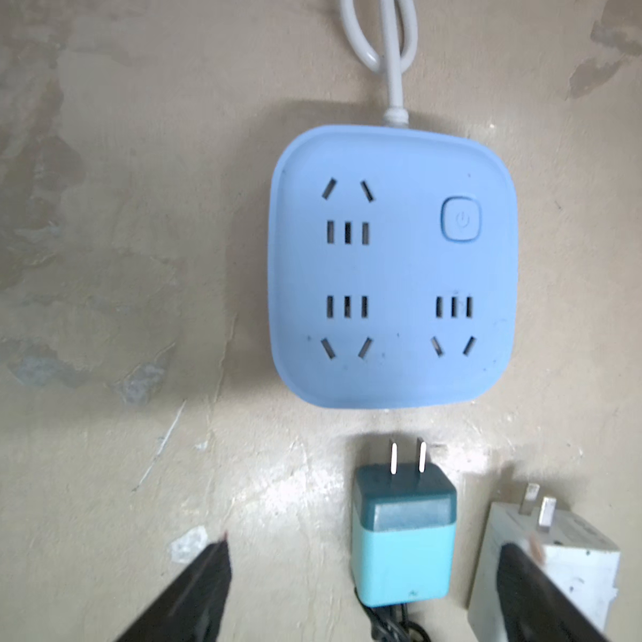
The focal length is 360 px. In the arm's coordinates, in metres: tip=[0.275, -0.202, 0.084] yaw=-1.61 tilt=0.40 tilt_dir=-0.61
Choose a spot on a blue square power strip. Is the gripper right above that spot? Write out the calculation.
Blue square power strip: pixel (392, 266)
Going straight down, the gripper lands at: (334, 411)
Error right in the picture ≈ 0.017 m
Error up in the picture ≈ 0.061 m
Picture right, in the arm's axes = (cos(yaw), sin(yaw)) = (cos(-1.61), sin(-1.61)) = (-0.039, -0.999)
Picture up, in the arm's axes = (-sin(yaw), cos(yaw)) = (0.999, -0.039)
Move = error right × picture right + error up × picture up = 0.017 × (-0.039, -0.999) + 0.061 × (0.999, -0.039) = (0.060, -0.019) m
Target = tip + move = (0.275, -0.202) + (0.060, -0.019) = (0.335, -0.221) m
Distance to move = √(0.060² + (-0.019)²) = 0.063 m
Lined up (within 0.02 m)? 0.063 ≥ 0.02, so no
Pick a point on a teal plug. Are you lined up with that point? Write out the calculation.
Teal plug: pixel (403, 544)
Going straight down, the gripper lands at: (334, 411)
Error right in the picture ≈ 0.024 m
Error up in the picture ≈ -0.046 m
Picture right, in the arm's axes = (cos(yaw), sin(yaw)) = (cos(-1.61), sin(-1.61)) = (-0.039, -0.999)
Picture up, in the arm's axes = (-sin(yaw), cos(yaw)) = (0.999, -0.039)
Move = error right × picture right + error up × picture up = 0.024 × (-0.039, -0.999) + (-0.046) × (0.999, -0.039) = (-0.047, -0.022) m
Target = tip + move = (0.275, -0.202) + (-0.047, -0.022) = (0.228, -0.224) m
Distance to move = √((-0.047)² + (-0.022)²) = 0.052 m
Lined up (within 0.02 m)? 0.052 ≥ 0.02, so no
